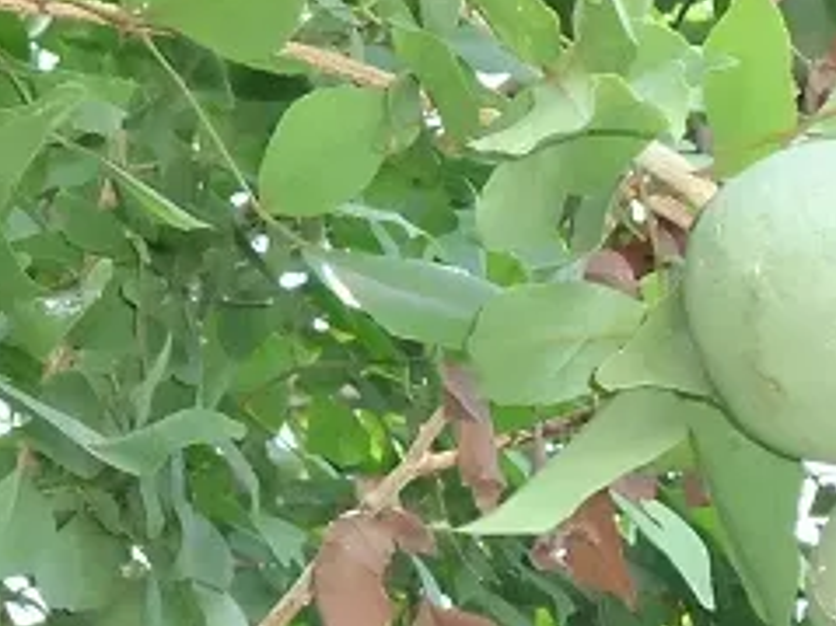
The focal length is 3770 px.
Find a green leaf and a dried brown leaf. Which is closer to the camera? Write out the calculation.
Green leaf: pixel (592, 463), depth ~ 96.1 cm
Dried brown leaf: pixel (355, 613), depth ~ 112.4 cm
Depths: 96.1 < 112.4
Closer: green leaf
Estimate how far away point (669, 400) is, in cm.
97.3
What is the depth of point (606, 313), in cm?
97.8
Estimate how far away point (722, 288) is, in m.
0.93
